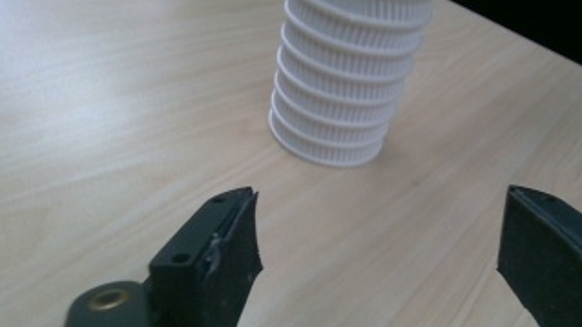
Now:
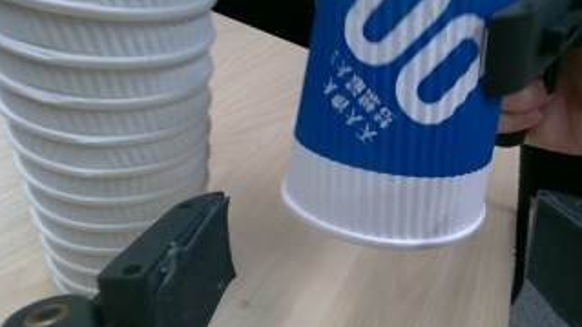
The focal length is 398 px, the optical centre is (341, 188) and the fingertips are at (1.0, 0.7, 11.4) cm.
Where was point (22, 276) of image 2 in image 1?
[249, 124]
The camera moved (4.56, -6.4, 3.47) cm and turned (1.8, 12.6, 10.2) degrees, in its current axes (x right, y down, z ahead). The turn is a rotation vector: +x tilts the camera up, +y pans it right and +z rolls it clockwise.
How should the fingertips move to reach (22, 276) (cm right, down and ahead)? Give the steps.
Match in image 1: (249, 124)
Lens distortion: small
With the camera's turn undone = (249, 124) rotated by (-1.8, -12.6, -10.2) degrees = (141, 159)
Parallax in x = 141 - 22 = 119 px
Pixels from centre = 141 - 341 = -200 px
Depth = (focal length × move right - pixels from centre × move ahead) / parallax = (398 × 4.56 - (-200) × 3.47) / 119 = (1814.88 - (-694)) / 119 = 2508.88 / 119 = 21.1 cm
Right of the camera ≈ -17.2 cm
Down from the camera ≈ 4.7 cm
From the fingertips = (right, down, depth) - fingertips = (-17.2, 4.7, 21.1) - (1.0, 0.7, 11.4) = (-18.2, 4.0, 9.7) cm
Is that point where the fingertips would close? no
